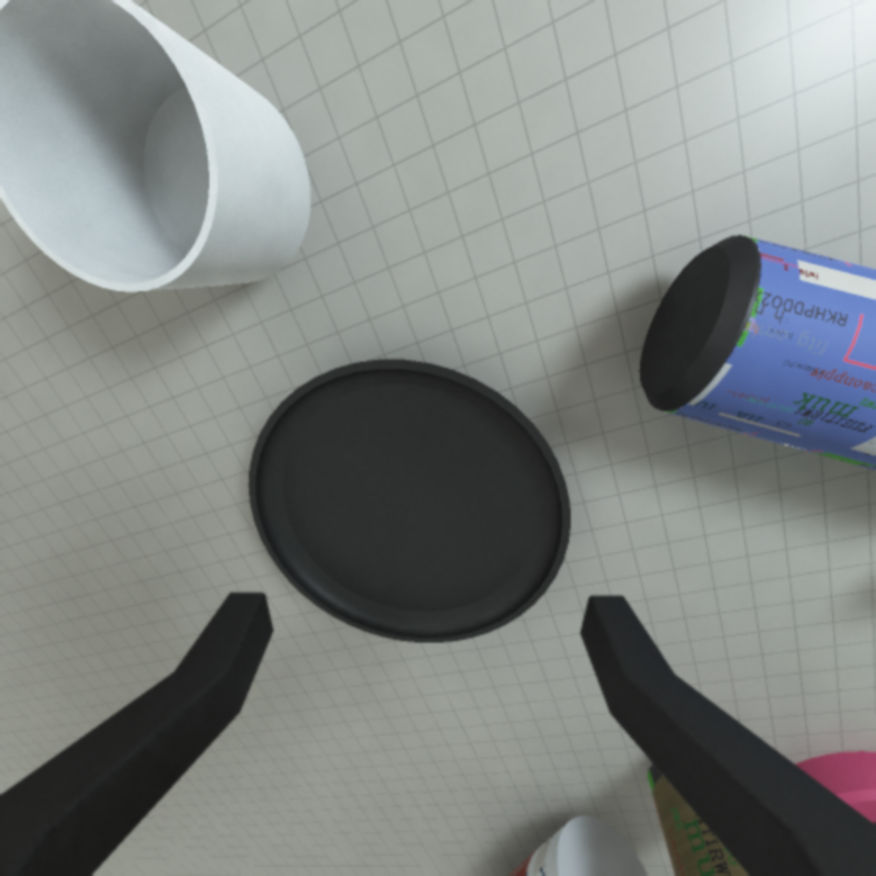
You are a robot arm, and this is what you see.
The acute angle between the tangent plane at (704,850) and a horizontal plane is 90 degrees.
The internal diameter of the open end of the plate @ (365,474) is 14.1 cm.
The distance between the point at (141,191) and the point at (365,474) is 14.0 cm.
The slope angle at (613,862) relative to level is 90 degrees.
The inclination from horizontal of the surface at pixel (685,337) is 90 degrees.
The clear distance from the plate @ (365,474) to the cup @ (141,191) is 4.2 cm.
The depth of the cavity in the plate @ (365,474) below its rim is 0.9 cm.
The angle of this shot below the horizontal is 66 degrees.
